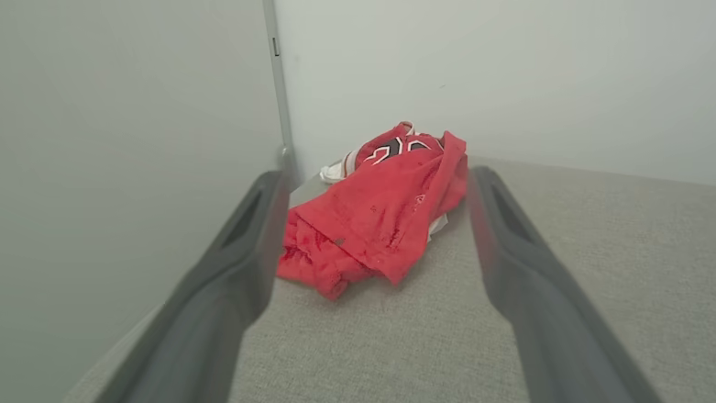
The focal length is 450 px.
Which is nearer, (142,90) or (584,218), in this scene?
(584,218)

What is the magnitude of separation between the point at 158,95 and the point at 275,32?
291 mm

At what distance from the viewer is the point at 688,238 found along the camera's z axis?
37.1cm

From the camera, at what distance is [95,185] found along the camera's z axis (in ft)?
2.02

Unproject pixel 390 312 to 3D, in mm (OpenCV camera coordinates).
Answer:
(24, 81, 340)

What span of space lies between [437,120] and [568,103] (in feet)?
0.74

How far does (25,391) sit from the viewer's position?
58.6cm

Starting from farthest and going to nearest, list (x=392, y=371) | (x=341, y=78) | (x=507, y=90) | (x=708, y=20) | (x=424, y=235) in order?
(x=341, y=78)
(x=507, y=90)
(x=708, y=20)
(x=424, y=235)
(x=392, y=371)

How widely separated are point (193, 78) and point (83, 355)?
42.1cm

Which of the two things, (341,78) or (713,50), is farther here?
(341,78)

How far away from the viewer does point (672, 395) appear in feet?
0.82

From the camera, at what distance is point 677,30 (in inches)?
22.22

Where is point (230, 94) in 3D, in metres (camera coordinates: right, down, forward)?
(-0.225, -0.190, 0.795)

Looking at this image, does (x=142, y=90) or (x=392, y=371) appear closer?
(x=392, y=371)

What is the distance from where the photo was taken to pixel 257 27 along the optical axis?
2.684ft

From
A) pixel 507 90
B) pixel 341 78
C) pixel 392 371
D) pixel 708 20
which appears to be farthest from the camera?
pixel 341 78

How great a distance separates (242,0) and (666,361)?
2.576ft

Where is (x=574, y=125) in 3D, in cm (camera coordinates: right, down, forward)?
(35.0, -12.2, 68.9)

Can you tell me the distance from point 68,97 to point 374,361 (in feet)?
1.64

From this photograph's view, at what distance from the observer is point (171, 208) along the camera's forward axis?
73.1 cm

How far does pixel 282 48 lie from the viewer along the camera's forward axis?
886 millimetres

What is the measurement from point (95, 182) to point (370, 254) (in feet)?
1.45

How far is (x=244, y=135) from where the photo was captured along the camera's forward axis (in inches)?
33.29
